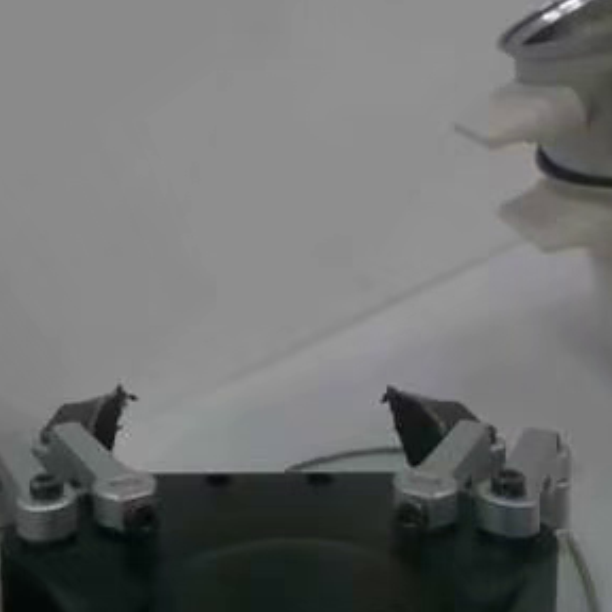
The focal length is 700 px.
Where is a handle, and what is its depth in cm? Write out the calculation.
Pixel: (530, 113)
Endpoints: (457, 122), (583, 105)
Span in the image = √((583 − 457)² + (122 − 105)²) = 127 px
Actual span ≈ 6.5 cm
Distance = focal length × actual span ÷ span in the image = 700 × 6.5 ÷ 127 = 35.8 cm
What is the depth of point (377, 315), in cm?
67.0
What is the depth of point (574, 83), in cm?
31.3
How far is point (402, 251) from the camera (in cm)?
66.9
